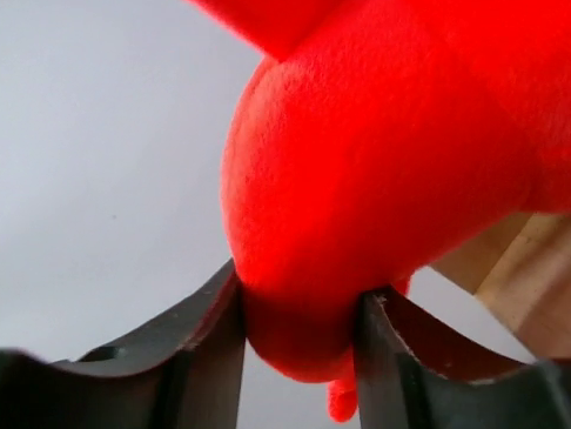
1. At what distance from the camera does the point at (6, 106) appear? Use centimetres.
The point at (6, 106) sits about 55.3cm away.
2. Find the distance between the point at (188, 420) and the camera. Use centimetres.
Roughly 7.0cm from the viewpoint.
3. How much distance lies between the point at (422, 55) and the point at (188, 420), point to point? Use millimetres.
Looks like 76mm.
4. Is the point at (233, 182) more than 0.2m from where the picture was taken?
No
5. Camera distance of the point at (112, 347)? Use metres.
Approximately 0.079m.
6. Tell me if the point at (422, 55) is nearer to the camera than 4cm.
No
